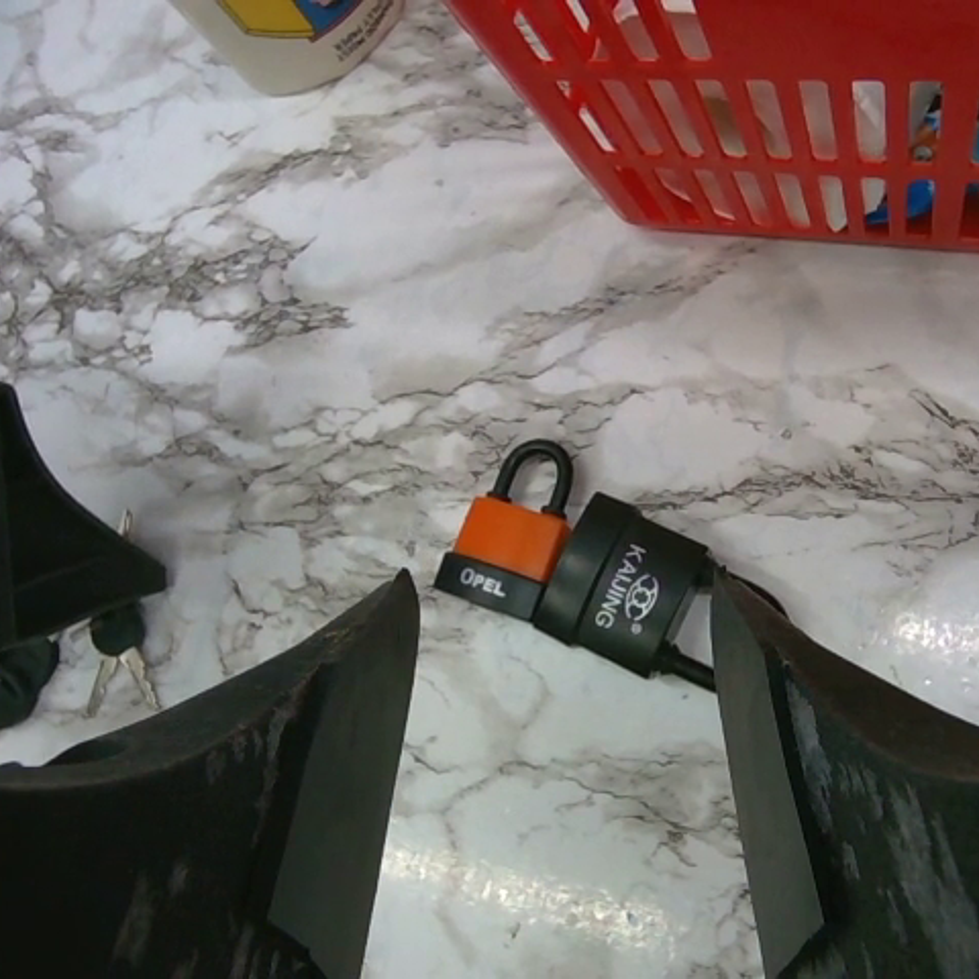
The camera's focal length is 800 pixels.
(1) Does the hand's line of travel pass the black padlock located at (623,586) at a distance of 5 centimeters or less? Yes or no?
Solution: No.
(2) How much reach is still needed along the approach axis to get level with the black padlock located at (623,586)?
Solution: 7.8 centimeters.
